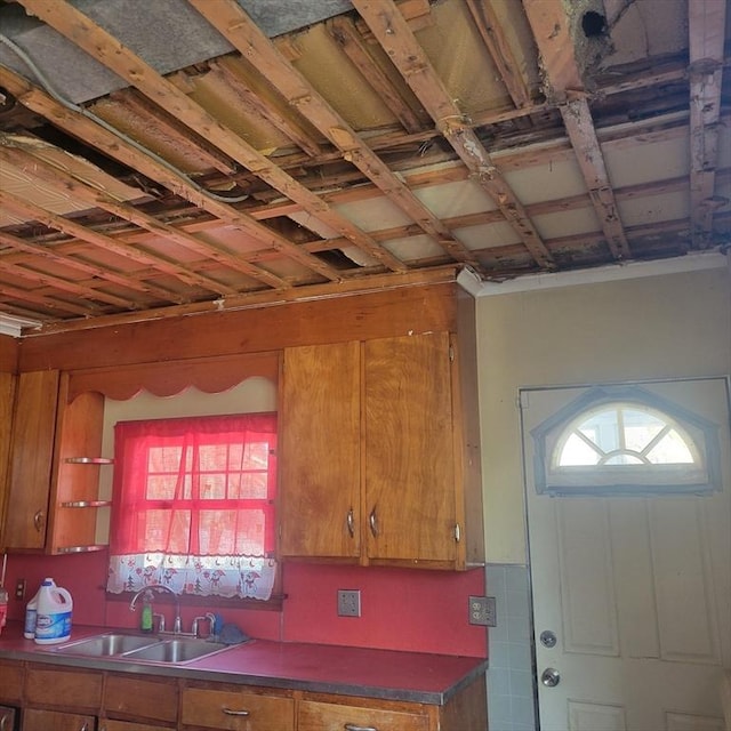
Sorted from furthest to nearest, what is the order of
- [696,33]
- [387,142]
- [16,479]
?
1. [16,479]
2. [387,142]
3. [696,33]

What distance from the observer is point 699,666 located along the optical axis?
8.38 ft

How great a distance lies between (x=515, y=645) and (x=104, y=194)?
2337mm

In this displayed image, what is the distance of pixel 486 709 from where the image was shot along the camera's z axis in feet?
9.17

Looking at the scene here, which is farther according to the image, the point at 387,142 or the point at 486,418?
the point at 486,418

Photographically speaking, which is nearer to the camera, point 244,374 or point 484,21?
point 484,21

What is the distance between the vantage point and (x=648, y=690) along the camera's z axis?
261 centimetres

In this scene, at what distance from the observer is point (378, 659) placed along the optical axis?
2832mm

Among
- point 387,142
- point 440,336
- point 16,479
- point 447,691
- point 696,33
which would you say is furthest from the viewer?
point 16,479

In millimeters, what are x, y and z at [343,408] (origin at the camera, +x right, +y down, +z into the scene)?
(-101, 195, 3092)

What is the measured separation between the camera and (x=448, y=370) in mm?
2910

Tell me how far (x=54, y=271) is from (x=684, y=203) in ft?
8.44

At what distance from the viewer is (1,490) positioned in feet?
12.4

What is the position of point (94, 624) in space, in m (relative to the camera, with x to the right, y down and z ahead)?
(-1.45, 1.38, 3.63)

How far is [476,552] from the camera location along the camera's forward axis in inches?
113

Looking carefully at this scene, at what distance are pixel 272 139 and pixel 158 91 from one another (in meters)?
0.40

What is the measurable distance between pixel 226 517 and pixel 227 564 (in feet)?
0.74

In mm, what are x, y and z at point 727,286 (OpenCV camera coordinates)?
(1463, -321, 2754)

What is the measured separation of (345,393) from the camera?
3.10m

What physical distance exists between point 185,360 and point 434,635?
180 centimetres

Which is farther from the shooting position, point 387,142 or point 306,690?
point 306,690

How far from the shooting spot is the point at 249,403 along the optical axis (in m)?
3.51

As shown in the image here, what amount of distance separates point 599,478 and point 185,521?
2033 millimetres
